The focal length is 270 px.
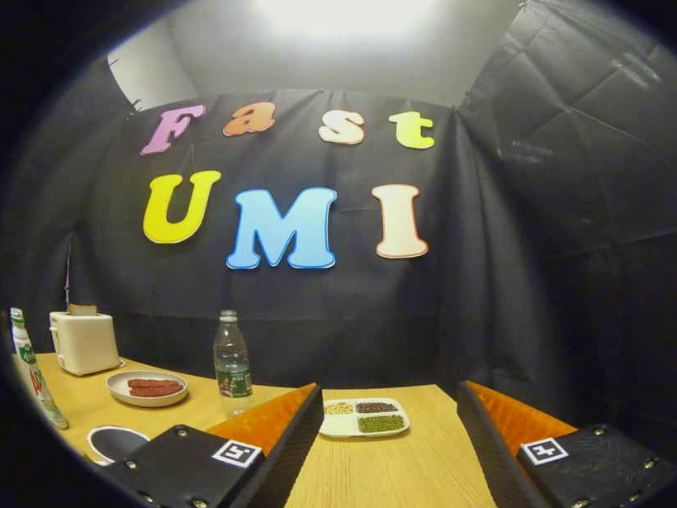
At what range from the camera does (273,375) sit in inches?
26.42

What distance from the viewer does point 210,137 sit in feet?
2.99

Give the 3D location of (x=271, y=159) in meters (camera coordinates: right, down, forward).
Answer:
(-0.247, -0.379, 0.879)

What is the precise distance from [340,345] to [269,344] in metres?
0.20

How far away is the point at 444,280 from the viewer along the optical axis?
74.9 centimetres

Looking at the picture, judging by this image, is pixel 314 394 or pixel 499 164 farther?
pixel 499 164

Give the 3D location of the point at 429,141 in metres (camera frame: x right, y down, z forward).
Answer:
(0.318, -0.499, 0.906)

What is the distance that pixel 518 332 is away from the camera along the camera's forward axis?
0.55 meters

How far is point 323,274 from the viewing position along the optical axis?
30.05 inches

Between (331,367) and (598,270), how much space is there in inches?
28.80

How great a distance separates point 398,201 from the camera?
2.710ft

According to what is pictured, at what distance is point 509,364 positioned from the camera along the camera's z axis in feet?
1.80

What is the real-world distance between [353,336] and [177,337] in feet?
1.76

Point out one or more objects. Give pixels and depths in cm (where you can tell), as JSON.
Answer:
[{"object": "white plate", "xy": [146, 389]}, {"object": "white divided tray", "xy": [363, 417], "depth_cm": 39.0}, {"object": "clear plastic bottle", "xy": [234, 365]}, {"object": "pale wooden desk", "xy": [387, 486]}, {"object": "cream toaster", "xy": [82, 342]}]

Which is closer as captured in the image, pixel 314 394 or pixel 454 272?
pixel 314 394

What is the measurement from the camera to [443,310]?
2.387 ft

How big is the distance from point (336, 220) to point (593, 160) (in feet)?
2.38

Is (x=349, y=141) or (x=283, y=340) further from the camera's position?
(x=349, y=141)
